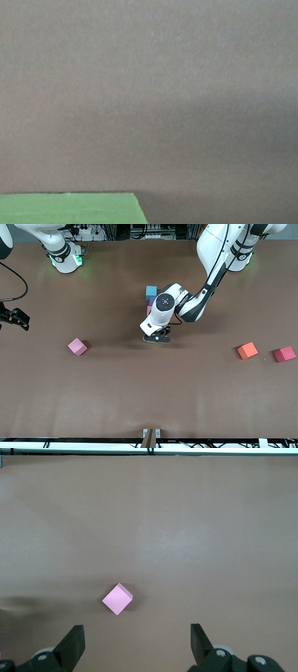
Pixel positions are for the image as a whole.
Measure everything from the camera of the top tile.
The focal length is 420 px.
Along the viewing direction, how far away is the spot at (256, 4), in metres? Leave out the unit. 0.197
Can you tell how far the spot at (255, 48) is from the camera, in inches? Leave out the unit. 7.8
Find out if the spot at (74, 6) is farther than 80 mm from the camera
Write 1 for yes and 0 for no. 1
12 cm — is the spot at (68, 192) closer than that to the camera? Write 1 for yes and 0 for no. 0
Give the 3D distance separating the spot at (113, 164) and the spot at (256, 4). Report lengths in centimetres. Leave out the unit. 9.3
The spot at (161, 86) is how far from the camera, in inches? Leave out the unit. 7.3
